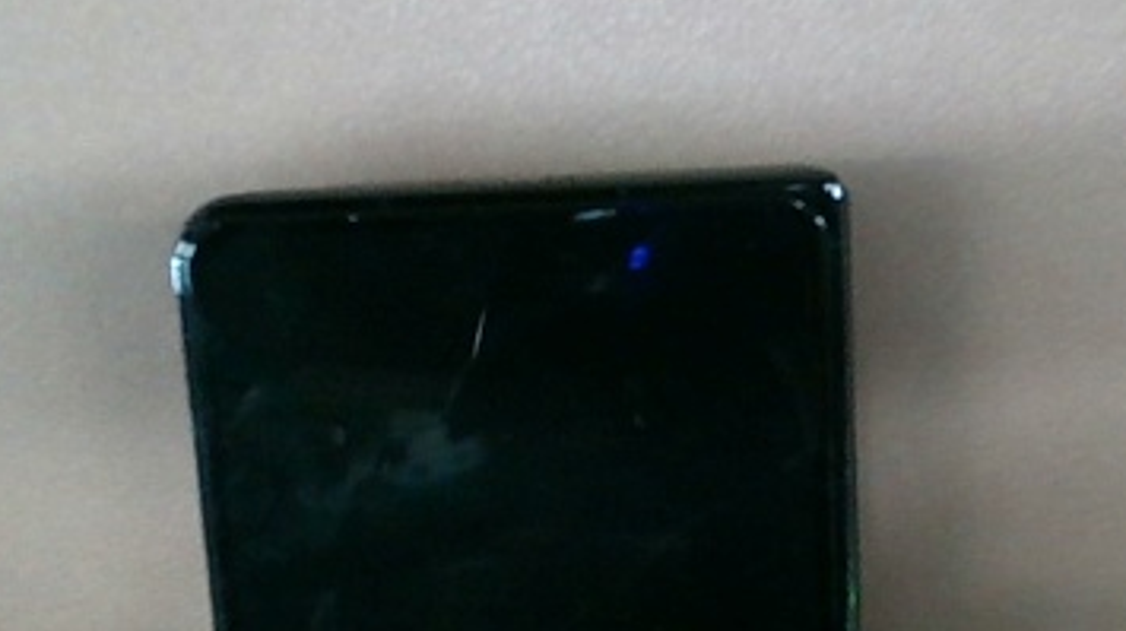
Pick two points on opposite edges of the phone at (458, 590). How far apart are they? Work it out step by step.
Physical size ≈ 6.6 cm
Opposite edges: (212, 597), (853, 580)
Size in the image = √((853 − 212)² + (597 − 580)²) = 641 px
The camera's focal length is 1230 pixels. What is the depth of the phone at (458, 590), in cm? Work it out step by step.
Depth = focal length × physical size ÷ size in the image = 1230 × 6.6 ÷ 641 = 12.7 cm
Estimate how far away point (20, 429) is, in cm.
14.7
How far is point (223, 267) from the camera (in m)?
0.12
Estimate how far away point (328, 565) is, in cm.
12.6
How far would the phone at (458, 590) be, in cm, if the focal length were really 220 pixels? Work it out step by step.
Depth = focal length × physical size ÷ size in the image = 220 × 6.6 ÷ 641 = 2.3 cm
